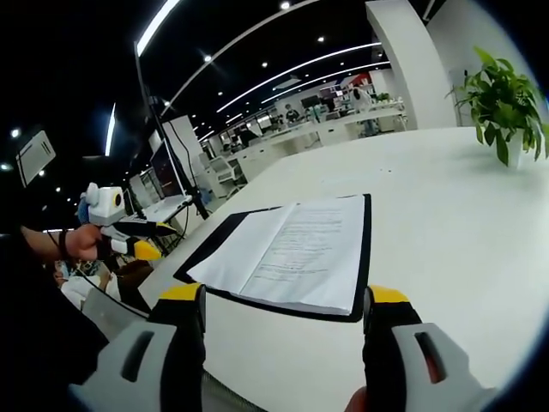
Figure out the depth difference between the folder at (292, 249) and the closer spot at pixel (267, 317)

106 mm

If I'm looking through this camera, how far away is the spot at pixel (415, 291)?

169 mm

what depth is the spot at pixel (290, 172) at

857 mm

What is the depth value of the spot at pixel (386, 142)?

735 mm

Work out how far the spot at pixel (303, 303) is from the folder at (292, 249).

133 mm

